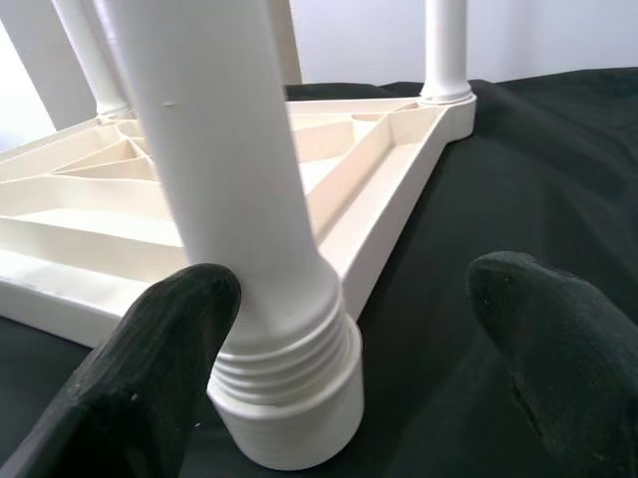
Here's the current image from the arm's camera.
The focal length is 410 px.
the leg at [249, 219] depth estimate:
0.096 metres
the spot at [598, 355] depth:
0.060 metres
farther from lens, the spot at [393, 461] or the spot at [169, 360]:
The spot at [393, 461]
